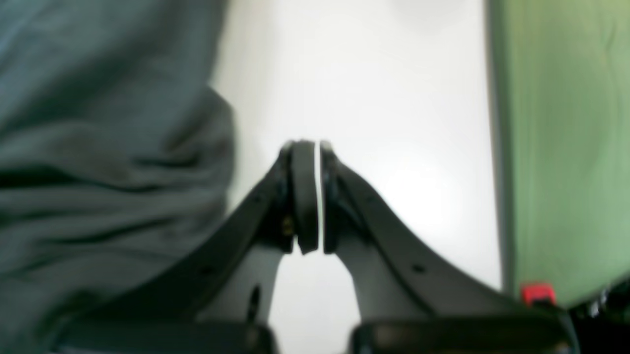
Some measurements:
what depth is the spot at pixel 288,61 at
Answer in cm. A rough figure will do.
18 centimetres.

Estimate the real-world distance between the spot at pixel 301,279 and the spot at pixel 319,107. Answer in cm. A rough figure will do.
12 centimetres.

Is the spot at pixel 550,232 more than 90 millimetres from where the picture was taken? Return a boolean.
True

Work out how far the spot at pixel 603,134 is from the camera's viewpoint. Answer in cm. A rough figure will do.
23 centimetres.

